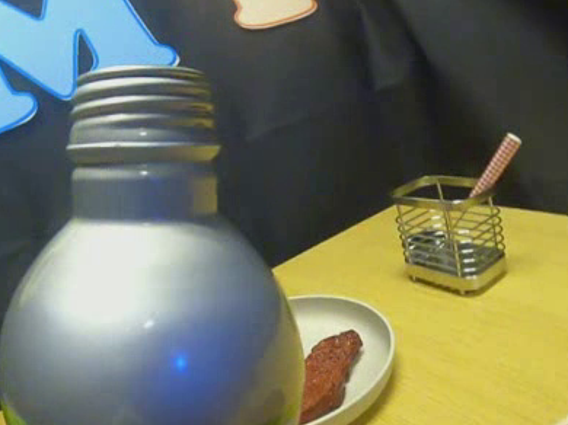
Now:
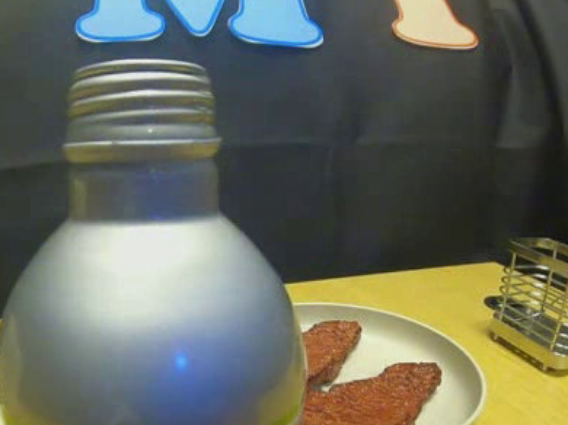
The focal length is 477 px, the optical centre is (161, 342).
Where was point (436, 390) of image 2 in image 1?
[360, 352]
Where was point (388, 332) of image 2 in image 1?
[307, 313]
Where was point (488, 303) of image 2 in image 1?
[403, 245]
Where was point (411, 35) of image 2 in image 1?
[254, 21]
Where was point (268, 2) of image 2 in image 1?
[116, 41]
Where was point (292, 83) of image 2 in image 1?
hidden
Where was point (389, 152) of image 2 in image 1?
[272, 139]
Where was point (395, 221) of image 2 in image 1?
[305, 199]
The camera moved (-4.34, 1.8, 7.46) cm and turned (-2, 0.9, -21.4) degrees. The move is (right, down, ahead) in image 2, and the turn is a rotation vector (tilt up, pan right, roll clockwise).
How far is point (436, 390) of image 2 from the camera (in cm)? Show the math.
In image 1: (360, 352)
Lens distortion: too large to triangulate
Depth by eye: about 27.4 cm
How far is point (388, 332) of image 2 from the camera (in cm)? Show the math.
In image 1: (307, 313)
Lens distortion: too large to triangulate
Depth by eye: about 34.6 cm
